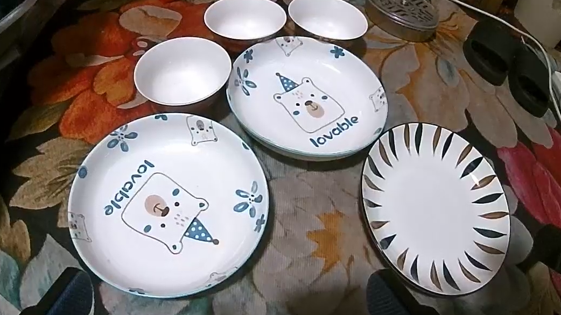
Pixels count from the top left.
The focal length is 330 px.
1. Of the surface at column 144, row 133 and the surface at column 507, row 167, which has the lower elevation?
the surface at column 507, row 167
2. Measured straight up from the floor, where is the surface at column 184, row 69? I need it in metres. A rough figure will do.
0.02 metres
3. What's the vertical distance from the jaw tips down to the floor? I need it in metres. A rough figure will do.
0.17 metres
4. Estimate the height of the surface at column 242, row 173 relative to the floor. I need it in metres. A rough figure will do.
0.02 metres
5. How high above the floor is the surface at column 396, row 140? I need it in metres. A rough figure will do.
0.02 metres
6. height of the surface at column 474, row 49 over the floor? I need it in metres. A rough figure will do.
0.02 metres
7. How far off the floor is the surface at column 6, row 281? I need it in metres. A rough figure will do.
0.00 metres
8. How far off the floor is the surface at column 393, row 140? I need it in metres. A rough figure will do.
0.02 metres
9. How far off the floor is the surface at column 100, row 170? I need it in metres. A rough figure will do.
0.02 metres
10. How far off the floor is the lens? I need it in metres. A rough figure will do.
0.30 metres
